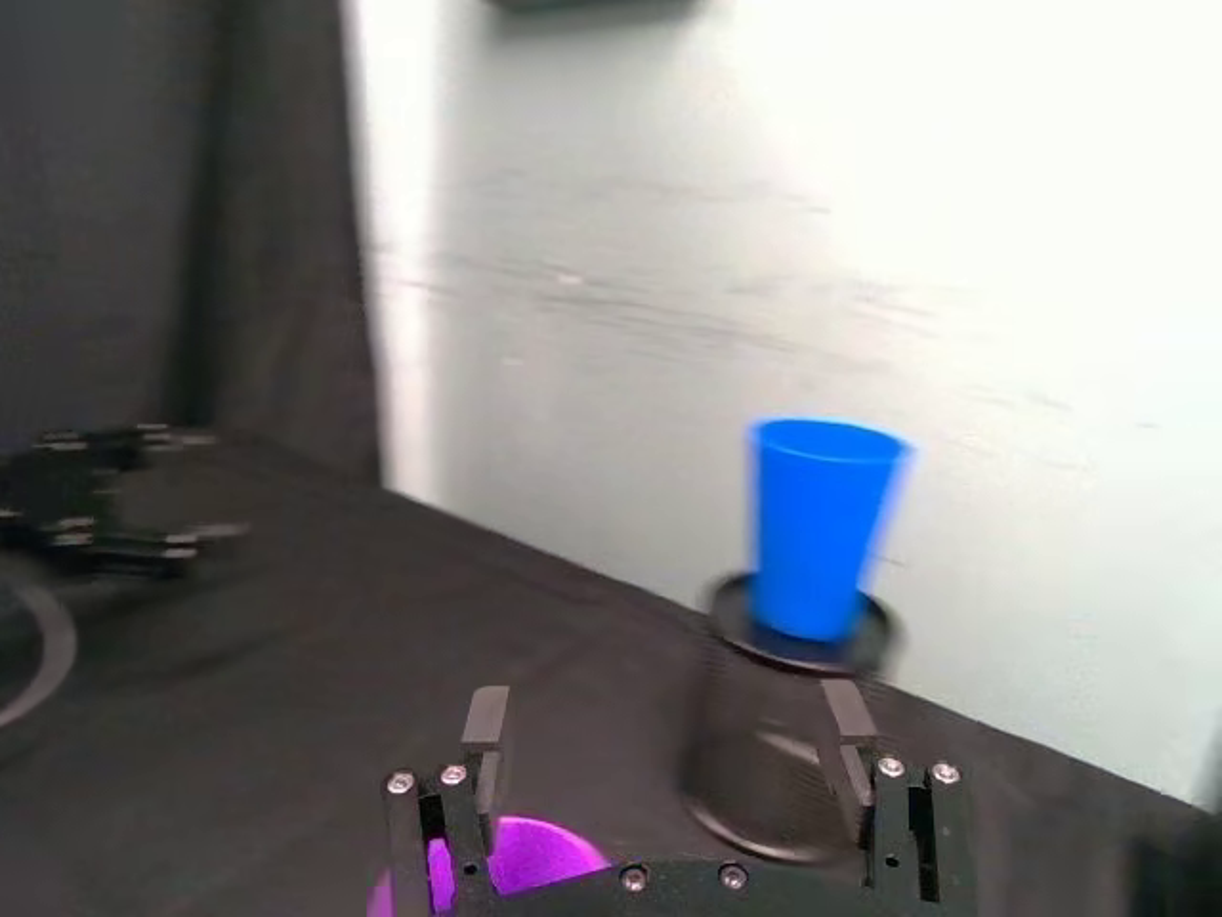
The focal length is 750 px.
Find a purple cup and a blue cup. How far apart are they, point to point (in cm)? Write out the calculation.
Purple cup: at (537, 854), depth ≈ 22.1 cm
Blue cup: at (825, 472), depth ≈ 28.0 cm
Difference across the image ≈ 15.1 cm
Depth difference = 28.0 − 22.1 = 5.9 cm
Distance = √(difference across the image² + depth difference²) = √(15.1² + 5.9²) = 16.2 cm
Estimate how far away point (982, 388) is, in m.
0.649
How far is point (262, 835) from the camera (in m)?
0.310
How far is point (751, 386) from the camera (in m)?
0.776
